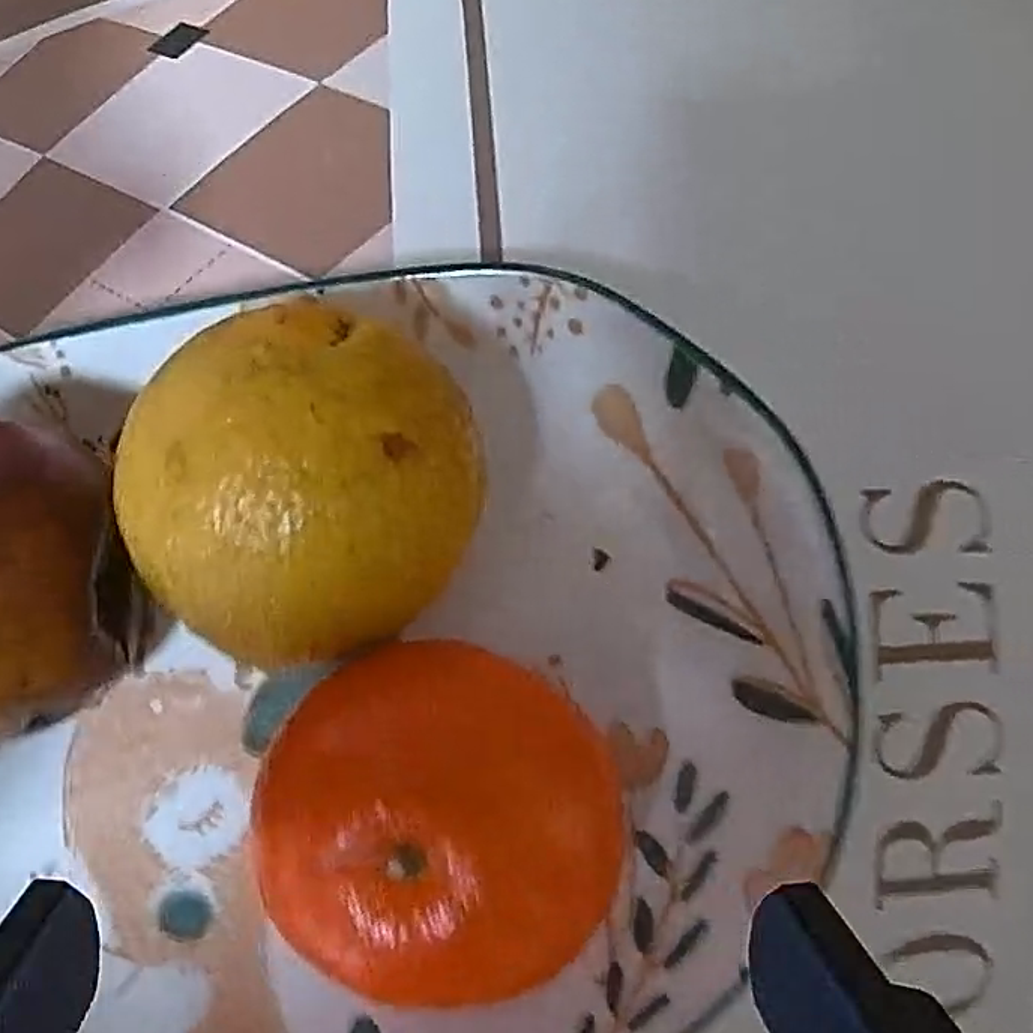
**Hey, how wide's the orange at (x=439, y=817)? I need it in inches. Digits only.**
2.3

